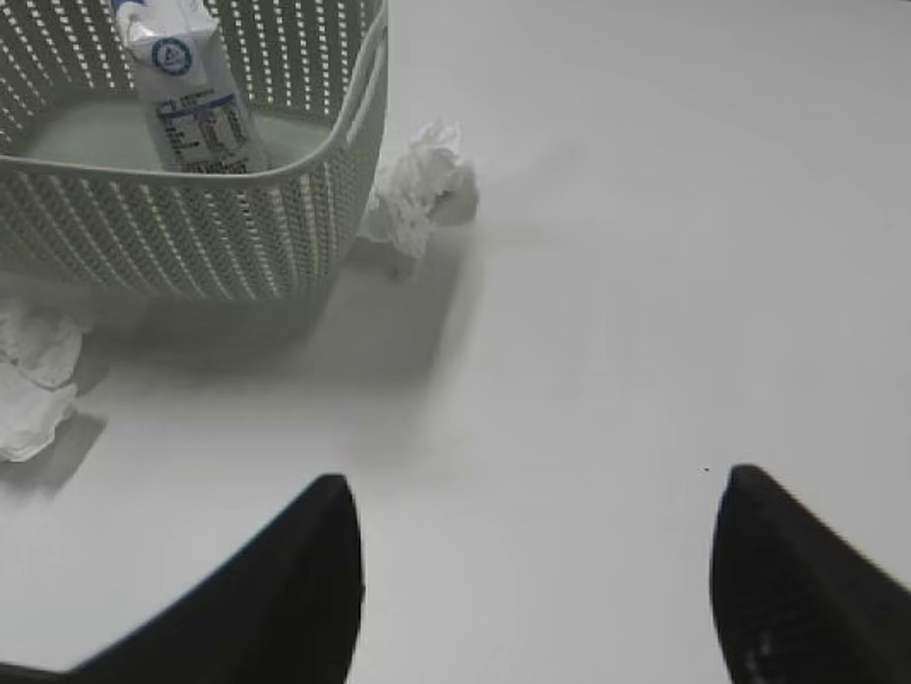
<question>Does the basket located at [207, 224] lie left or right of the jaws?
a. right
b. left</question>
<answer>b.</answer>
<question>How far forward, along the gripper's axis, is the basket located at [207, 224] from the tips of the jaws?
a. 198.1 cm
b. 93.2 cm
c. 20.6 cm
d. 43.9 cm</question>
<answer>c.</answer>
